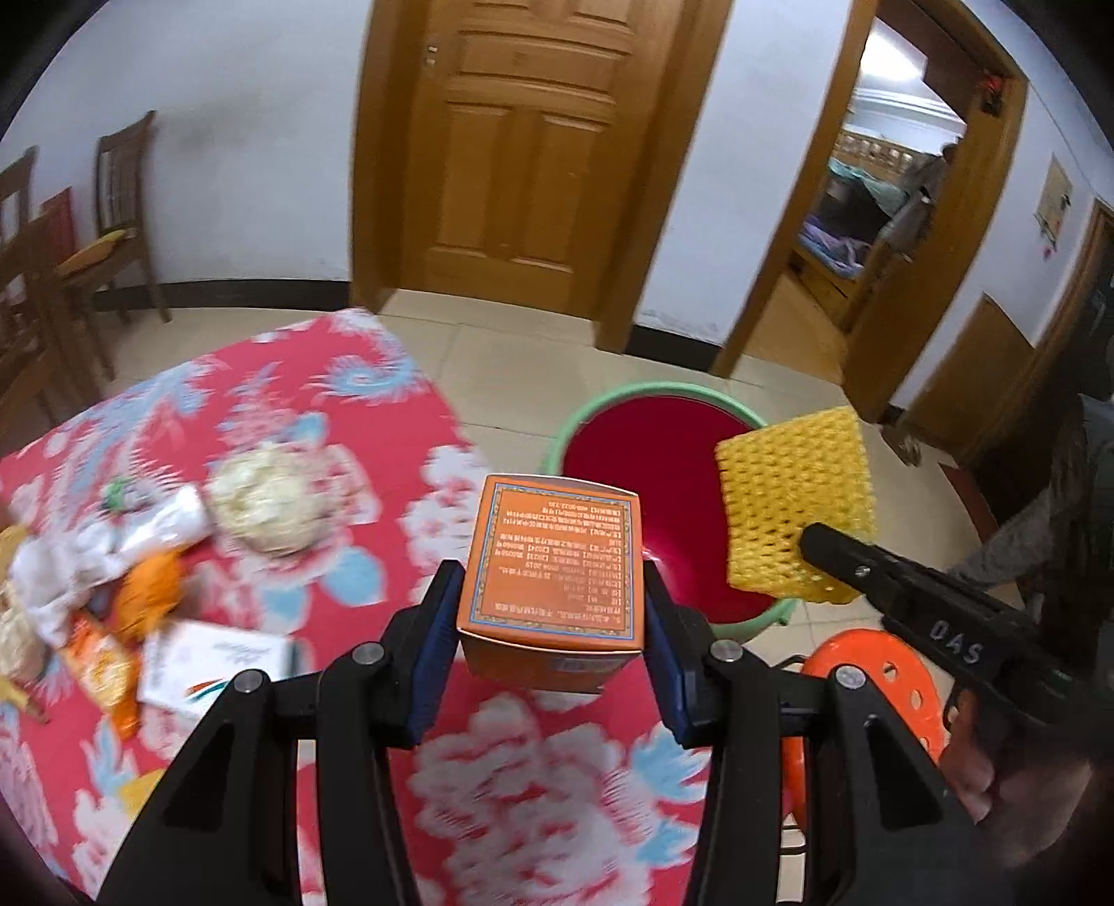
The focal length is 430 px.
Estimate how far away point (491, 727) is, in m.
0.173
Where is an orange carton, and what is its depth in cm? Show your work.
Pixel: (551, 599)
Opposite edges: (466, 576), (643, 591)
Apparent size = sqrt((643 - 466)^2 + (591 - 576)^2) = 178 px
Real size ≈ 4.4 cm
Depth = focal length * real size / apparent size = 430 * 4.4 / 178 = 10.6 cm
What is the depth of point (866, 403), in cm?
160.7
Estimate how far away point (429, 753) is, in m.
0.157
